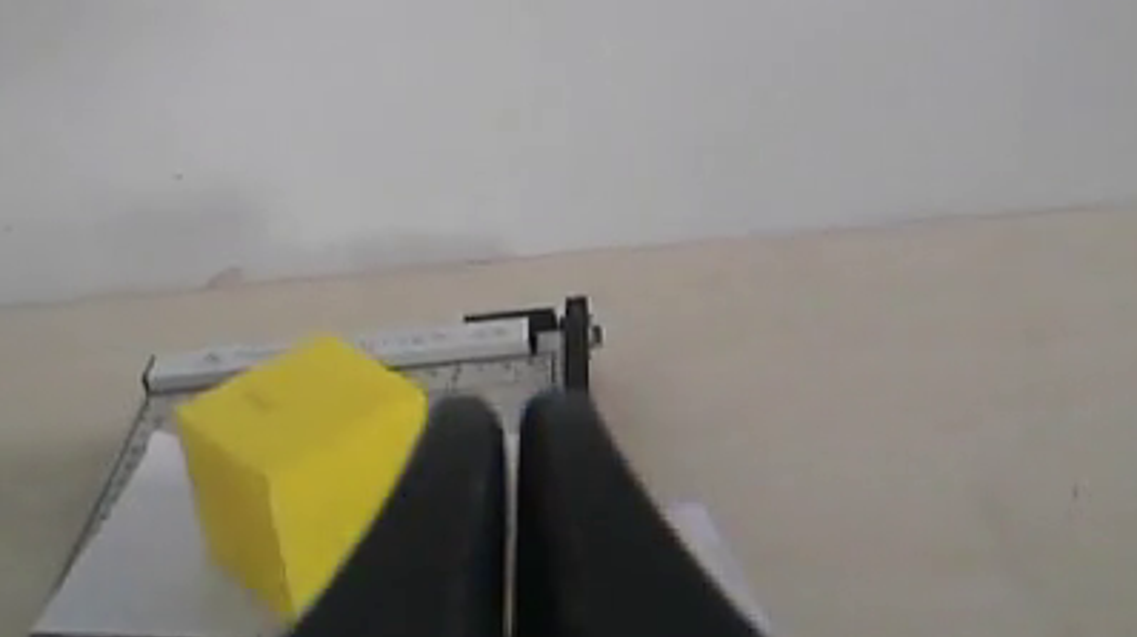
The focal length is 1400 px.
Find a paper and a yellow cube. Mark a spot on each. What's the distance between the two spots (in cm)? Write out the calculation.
Paper: pixel (141, 578), depth ≈ 48.6 cm
Yellow cube: pixel (301, 441), depth ≈ 44.1 cm
Gap in the image plane ≈ 8.4 cm
Depth gap = 48.6 - 44.1 = 4.5 cm
Total distance = sqrt(gap in the image plane^2 + depth gap^2) = sqrt(8.4^2 + 4.5^2) = 9.5 cm
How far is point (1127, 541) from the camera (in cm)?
49.3
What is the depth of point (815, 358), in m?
0.625
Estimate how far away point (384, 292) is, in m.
0.735
